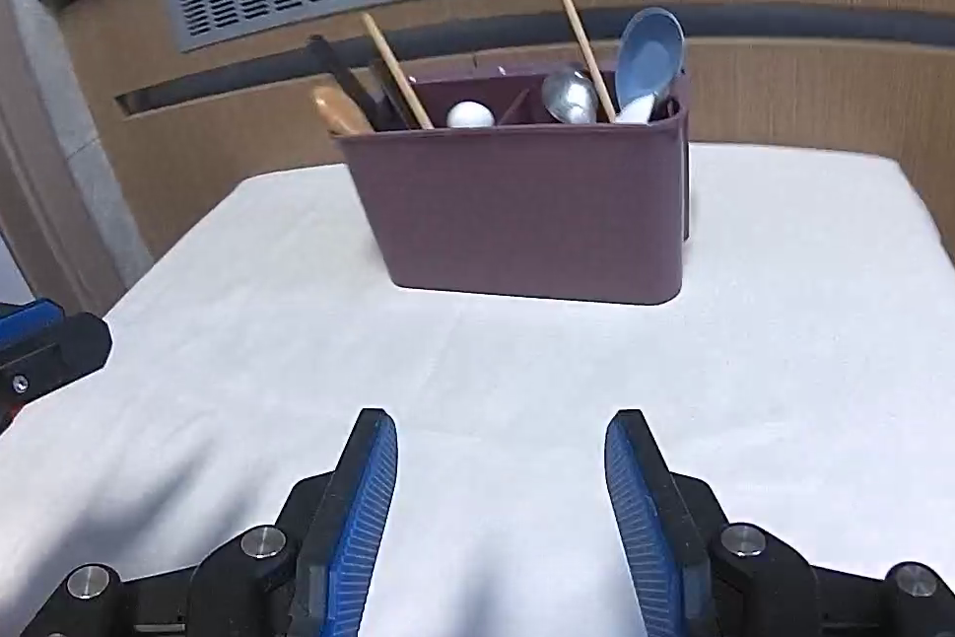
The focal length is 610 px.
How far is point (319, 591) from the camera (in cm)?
6.9
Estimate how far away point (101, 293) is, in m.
0.633
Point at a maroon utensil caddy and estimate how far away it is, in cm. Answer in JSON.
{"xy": [530, 207], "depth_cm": 30.0}
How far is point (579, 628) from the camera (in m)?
0.181
